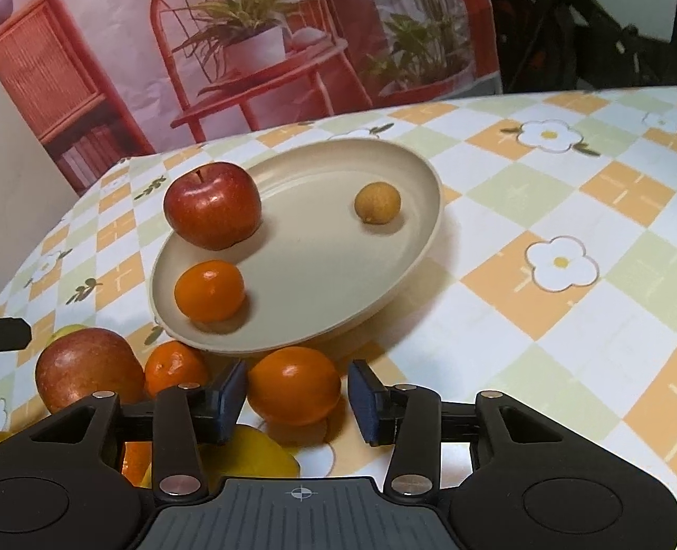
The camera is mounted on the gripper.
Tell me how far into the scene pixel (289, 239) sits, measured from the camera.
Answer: approximately 0.269 meters
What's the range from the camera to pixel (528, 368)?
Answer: approximately 0.157 meters
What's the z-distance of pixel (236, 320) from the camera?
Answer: approximately 0.229 meters
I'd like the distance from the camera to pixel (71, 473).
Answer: approximately 0.048 meters
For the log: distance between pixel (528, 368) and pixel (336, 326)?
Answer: approximately 0.089 meters
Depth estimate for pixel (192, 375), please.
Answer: approximately 0.188 meters
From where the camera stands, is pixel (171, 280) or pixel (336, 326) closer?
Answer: pixel (336, 326)
